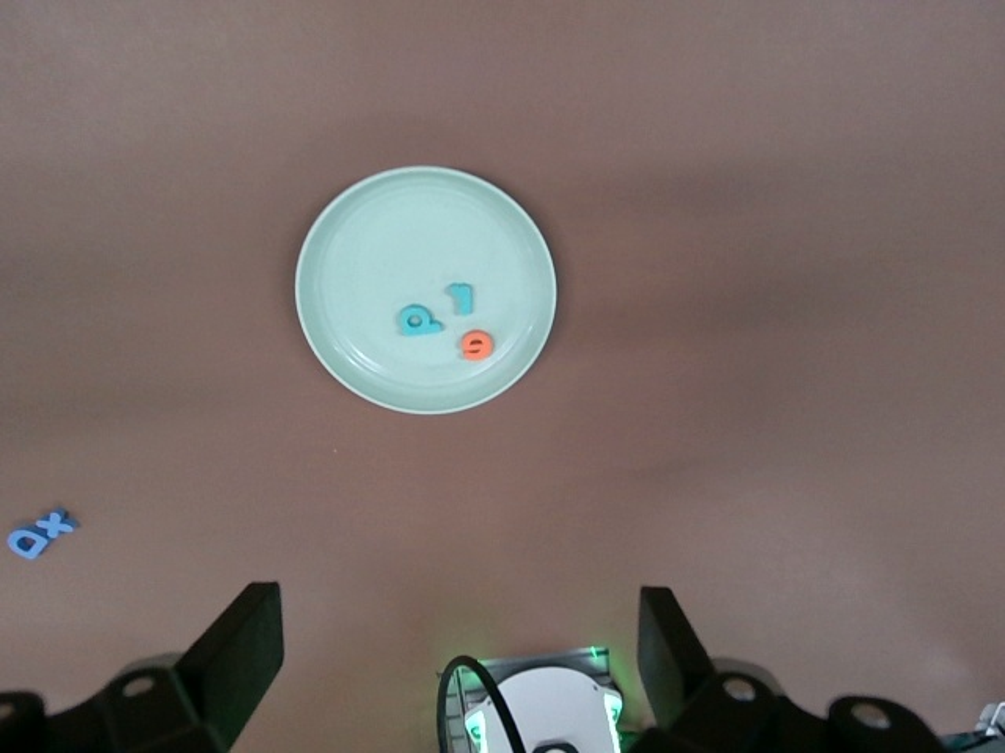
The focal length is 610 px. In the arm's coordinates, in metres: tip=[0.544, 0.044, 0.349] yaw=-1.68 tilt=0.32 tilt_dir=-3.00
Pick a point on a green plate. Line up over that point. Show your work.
Green plate: at (424, 262)
Going straight down, the gripper lands at: (451, 271)
Gap right in the picture ≈ -0.021 m
Gap up in the picture ≈ 0.008 m
Picture right, in the arm's axes = (cos(yaw), sin(yaw)) = (cos(-1.68), sin(-1.68)) = (-0.109, -0.994)
Picture up, in the arm's axes = (-sin(yaw), cos(yaw)) = (0.994, -0.109)
Move = gap right × picture right + gap up × picture up = -0.021 × (-0.109, -0.994) + 0.008 × (0.994, -0.109) = (0.010, 0.020) m
New position = tip + move = (0.544, 0.044) + (0.010, 0.020) = (0.554, 0.064) m
Distance to move = √(0.010² + 0.020²) = 0.022 m
Lined up before the move (within 0.02 m)? 0.022 ≥ 0.02, so no
